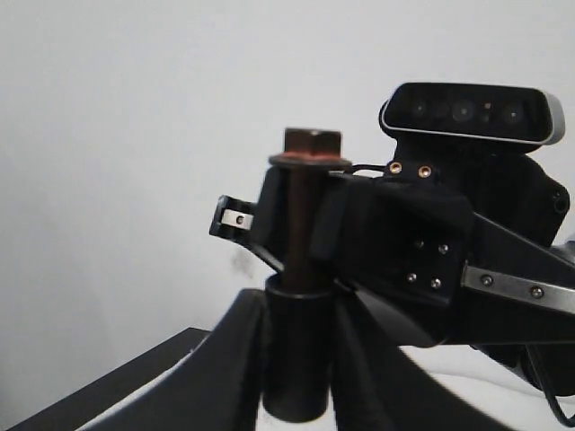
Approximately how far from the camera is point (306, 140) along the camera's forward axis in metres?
0.10

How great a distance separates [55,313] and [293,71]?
681mm

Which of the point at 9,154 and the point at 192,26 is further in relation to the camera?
the point at 9,154

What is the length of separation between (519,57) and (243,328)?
2.024 feet

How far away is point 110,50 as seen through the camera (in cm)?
78.8

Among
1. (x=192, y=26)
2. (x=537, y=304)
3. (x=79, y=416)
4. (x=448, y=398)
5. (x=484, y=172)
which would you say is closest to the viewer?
(x=448, y=398)

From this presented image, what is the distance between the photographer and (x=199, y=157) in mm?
759

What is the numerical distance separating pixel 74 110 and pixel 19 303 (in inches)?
16.86

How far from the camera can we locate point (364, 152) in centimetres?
66.2

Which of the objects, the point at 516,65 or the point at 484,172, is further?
the point at 516,65

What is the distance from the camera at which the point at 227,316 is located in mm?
98

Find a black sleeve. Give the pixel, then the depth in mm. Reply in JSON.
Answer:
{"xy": [296, 360], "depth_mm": 104}

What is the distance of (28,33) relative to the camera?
2.781 feet

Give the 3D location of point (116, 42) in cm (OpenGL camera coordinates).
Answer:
(-30.0, 26.8, -78.0)

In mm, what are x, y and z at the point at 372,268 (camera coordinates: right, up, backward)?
(24, -21, -126)

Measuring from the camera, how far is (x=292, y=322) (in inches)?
4.00

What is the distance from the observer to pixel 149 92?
2.538 feet

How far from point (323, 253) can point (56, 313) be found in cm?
96.3
